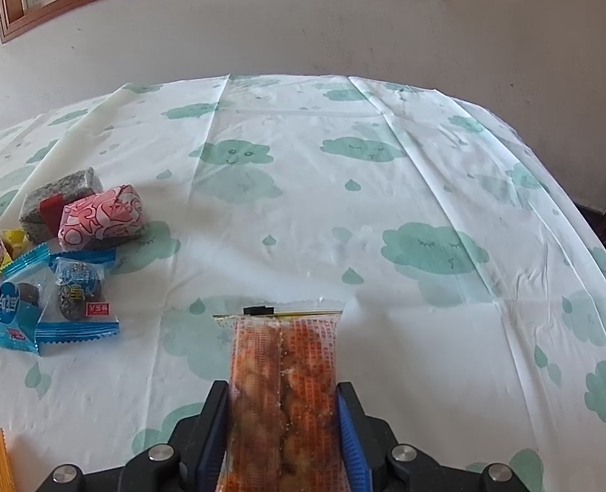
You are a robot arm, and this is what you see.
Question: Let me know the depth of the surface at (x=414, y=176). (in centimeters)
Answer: 24.8 cm

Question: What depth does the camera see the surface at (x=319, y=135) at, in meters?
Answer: 0.285 m

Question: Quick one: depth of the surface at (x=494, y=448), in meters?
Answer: 0.105 m

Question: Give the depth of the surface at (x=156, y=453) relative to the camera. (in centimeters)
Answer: 6.4 cm

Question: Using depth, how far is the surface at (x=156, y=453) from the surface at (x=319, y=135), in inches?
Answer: 10.7 in

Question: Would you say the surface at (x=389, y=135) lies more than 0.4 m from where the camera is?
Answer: No

